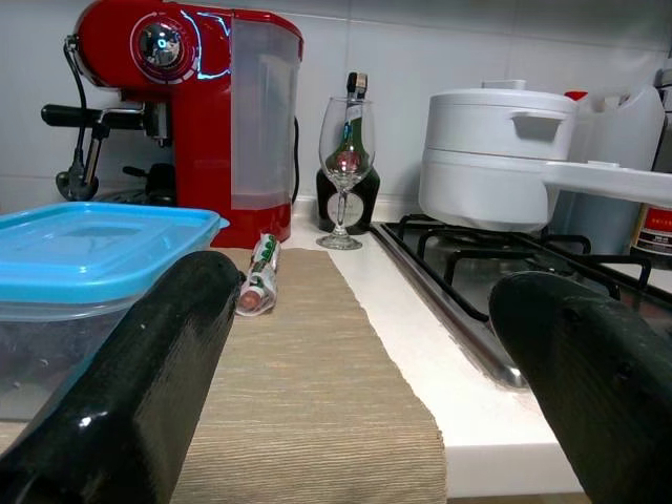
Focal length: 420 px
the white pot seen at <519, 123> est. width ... 7.5 centimeters
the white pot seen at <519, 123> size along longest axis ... 17.5 centimeters
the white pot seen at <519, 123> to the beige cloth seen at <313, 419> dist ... 42.6 centimeters
